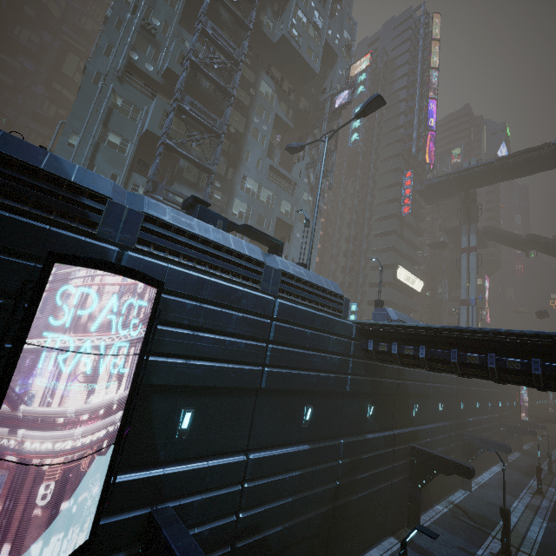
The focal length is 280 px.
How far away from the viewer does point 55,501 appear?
6.57 m

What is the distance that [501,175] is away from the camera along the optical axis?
43.2 m

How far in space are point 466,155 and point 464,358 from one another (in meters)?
80.8

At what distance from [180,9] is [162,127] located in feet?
41.5

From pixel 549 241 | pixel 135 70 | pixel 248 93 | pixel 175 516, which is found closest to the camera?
pixel 175 516

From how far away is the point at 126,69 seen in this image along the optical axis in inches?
890

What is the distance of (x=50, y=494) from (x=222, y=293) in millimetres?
6622

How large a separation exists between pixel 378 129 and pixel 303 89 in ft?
82.5

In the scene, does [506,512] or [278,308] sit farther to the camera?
[506,512]

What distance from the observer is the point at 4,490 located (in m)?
6.21

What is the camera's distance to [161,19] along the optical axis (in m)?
23.8

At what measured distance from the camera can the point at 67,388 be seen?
7.01 metres

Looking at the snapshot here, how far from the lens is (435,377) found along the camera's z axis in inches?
914

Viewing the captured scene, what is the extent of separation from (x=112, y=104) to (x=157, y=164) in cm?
619

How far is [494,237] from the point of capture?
56.1m

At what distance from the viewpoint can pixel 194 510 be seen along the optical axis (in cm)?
880

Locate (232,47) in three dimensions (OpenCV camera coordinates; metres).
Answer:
(-4.25, -21.49, 25.91)

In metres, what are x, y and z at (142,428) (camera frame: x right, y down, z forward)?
(-3.97, 4.40, 8.11)

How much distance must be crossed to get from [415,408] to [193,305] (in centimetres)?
1931

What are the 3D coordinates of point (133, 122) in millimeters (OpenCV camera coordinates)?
(-11333, -12150, 21781)

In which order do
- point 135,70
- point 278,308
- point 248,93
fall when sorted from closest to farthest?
point 278,308 → point 135,70 → point 248,93

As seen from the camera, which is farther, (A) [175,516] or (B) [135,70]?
(B) [135,70]

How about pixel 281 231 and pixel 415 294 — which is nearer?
pixel 281 231
